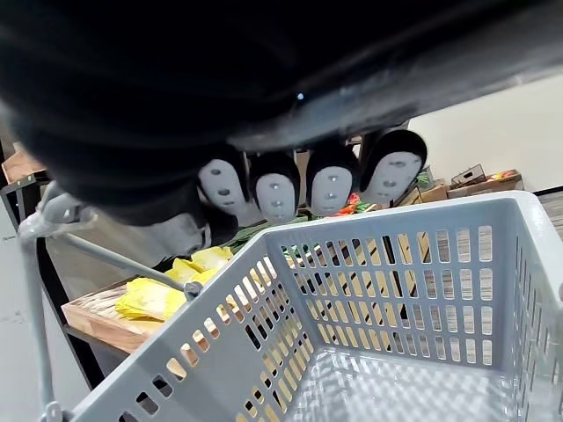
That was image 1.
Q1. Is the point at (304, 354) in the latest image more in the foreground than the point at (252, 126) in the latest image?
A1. no

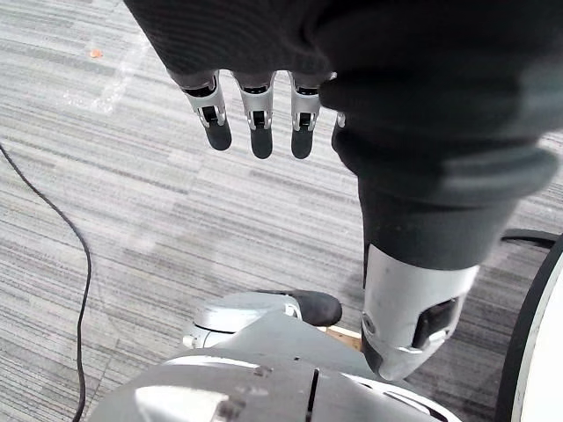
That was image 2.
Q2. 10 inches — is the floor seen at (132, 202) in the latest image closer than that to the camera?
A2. no

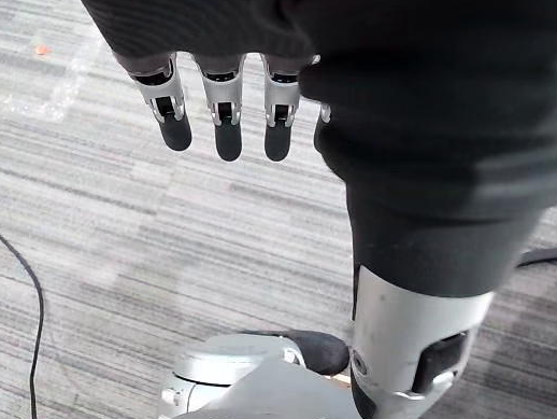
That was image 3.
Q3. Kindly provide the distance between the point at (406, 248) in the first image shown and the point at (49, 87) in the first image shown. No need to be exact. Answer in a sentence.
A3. The real-world distance between the point at (406, 248) in the first image shown and the point at (49, 87) in the first image shown is approximately 11 inches.

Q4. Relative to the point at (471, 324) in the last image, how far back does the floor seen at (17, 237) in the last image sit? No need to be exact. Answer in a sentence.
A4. Behind the point at (471, 324) in the last image, at a greater camera distance, sits the floor seen at (17, 237) in the last image, by 20 inches.

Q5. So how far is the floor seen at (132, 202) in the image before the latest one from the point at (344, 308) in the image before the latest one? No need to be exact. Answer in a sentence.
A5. The distance of the floor seen at (132, 202) in the image before the latest one from the point at (344, 308) in the image before the latest one is about 20 inches.

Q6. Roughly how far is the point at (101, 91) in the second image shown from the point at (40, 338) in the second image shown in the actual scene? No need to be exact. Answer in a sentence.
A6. The distance of the point at (101, 91) in the second image shown from the point at (40, 338) in the second image shown is about 23 inches.

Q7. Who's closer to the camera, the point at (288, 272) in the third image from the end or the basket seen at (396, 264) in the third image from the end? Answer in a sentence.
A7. Looking at the point at (288, 272) in the third image from the end and the basket seen at (396, 264) in the third image from the end, the camera sits closer to the basket seen at (396, 264) in the third image from the end.

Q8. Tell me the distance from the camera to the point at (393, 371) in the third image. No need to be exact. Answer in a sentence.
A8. As far as I can tell, the point at (393, 371) in the third image is 3 inches from the camera.

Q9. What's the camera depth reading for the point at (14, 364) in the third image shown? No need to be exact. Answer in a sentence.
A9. The photo places the point at (14, 364) in the third image shown at a depth of 20 inches.

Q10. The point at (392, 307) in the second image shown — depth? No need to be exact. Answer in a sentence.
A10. The estimated depth of the point at (392, 307) in the second image shown from the camera is 3 inches.

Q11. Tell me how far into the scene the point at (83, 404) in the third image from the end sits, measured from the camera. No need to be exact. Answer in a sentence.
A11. The point at (83, 404) in the third image from the end lies at roughly 7 inches from the camera.

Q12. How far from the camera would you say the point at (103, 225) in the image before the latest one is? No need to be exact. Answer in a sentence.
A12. From the lens, the point at (103, 225) in the image before the latest one is about 23 inches away.

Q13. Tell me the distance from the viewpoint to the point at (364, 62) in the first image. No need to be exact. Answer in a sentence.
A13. The point at (364, 62) in the first image sits 2 inches from the camera.

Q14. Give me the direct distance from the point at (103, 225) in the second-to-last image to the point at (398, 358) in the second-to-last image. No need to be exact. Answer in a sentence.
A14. In the real scene, the point at (103, 225) in the second-to-last image and the point at (398, 358) in the second-to-last image are separated by 26 inches, point to point.

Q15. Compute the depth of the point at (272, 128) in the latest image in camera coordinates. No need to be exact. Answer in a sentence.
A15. As far as I can tell, the point at (272, 128) in the latest image is 8 inches from the camera.

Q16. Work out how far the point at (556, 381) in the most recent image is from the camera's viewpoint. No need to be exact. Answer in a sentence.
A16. The range from the camera to the point at (556, 381) in the most recent image is 20 inches.

